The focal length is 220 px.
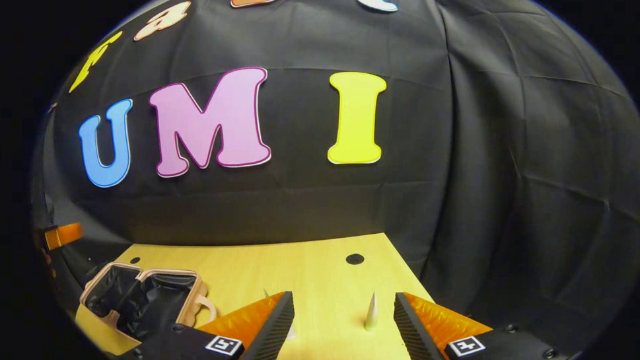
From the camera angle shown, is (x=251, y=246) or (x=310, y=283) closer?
(x=310, y=283)

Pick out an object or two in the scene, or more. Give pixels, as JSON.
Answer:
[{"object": "open suitcase", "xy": [141, 294]}]

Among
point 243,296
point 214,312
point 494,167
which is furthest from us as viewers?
point 494,167

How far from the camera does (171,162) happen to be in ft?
1.645

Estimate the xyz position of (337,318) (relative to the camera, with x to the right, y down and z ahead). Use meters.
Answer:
(0.032, 0.336, 0.365)

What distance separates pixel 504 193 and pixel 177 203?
40.95 inches

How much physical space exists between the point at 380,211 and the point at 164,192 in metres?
0.727

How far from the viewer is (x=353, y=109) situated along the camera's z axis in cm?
56.7

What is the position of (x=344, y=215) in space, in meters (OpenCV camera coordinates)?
(0.080, 0.132, 0.681)

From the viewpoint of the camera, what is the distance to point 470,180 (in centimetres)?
59.6

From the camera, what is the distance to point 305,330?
33.2 cm

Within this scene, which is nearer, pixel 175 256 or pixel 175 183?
pixel 175 183

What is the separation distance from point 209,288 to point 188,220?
26.7 cm

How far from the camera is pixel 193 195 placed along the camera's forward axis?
0.563 metres

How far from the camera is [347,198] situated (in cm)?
65.9

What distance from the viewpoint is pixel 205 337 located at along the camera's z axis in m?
0.058

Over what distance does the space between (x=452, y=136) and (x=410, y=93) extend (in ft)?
0.797

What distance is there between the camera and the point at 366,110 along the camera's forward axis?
0.575 metres
